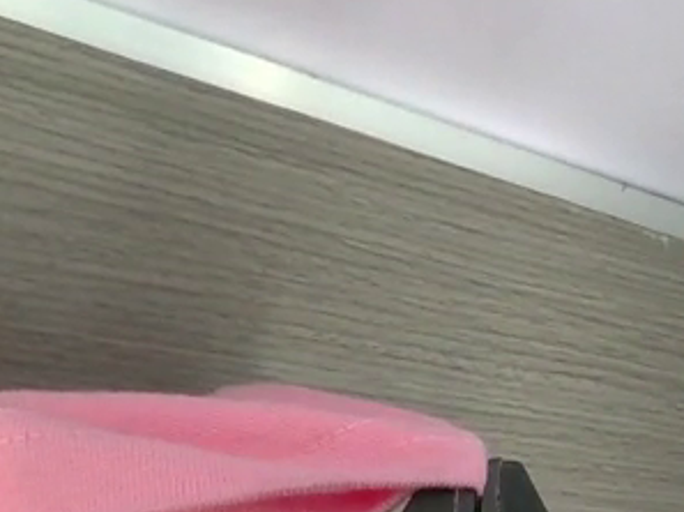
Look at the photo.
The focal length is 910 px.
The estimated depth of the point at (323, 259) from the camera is 25 centimeters.
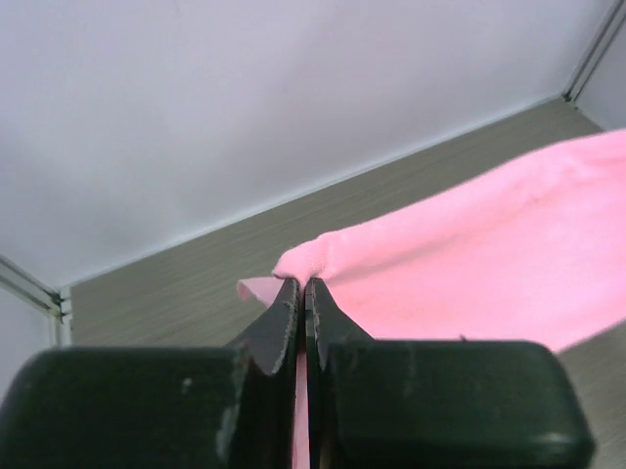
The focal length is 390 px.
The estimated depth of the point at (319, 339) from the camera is 9 centimeters.
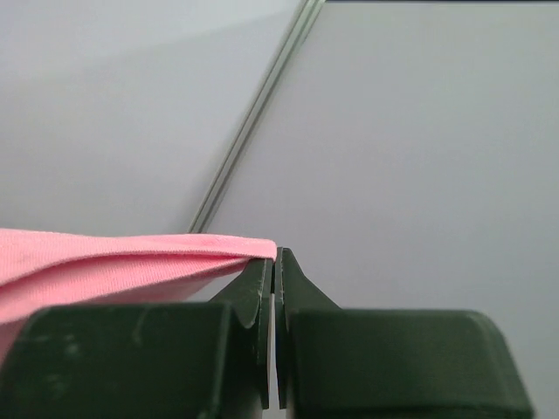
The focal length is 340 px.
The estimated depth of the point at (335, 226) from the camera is 51 centimeters.
